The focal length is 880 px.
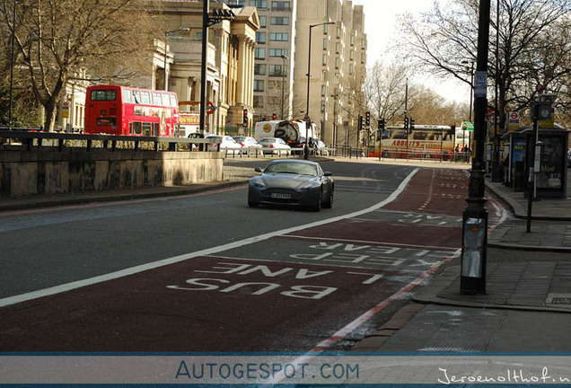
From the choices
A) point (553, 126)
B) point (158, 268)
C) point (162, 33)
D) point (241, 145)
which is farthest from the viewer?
point (241, 145)

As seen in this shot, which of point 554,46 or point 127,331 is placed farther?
point 554,46

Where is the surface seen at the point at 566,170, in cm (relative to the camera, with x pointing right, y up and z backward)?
(957, 81, -3003)

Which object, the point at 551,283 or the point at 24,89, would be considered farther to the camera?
the point at 24,89

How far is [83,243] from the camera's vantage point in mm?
12750

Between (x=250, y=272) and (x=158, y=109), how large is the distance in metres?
43.0

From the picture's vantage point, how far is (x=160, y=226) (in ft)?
52.1

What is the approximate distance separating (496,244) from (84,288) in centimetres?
835

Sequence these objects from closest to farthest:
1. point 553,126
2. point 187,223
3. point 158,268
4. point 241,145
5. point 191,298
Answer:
point 191,298
point 158,268
point 187,223
point 553,126
point 241,145

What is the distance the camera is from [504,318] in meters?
7.83

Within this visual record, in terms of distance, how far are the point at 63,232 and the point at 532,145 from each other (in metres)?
10.3

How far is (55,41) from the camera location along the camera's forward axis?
46688 millimetres

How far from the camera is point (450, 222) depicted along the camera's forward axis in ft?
67.6

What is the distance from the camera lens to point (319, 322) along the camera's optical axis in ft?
25.6

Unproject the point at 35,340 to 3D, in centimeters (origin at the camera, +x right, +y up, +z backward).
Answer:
(-184, -108, -646)

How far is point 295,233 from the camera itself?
52.9 ft

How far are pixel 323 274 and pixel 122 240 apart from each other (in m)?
3.85

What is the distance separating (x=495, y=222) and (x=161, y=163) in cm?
1122

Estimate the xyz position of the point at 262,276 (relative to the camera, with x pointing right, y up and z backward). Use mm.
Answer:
(-272, -975, -10453)

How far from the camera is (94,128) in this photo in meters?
48.6

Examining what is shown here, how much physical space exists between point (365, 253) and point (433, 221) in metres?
7.47

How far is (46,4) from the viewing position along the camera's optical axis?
147ft

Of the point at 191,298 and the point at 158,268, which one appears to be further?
the point at 158,268
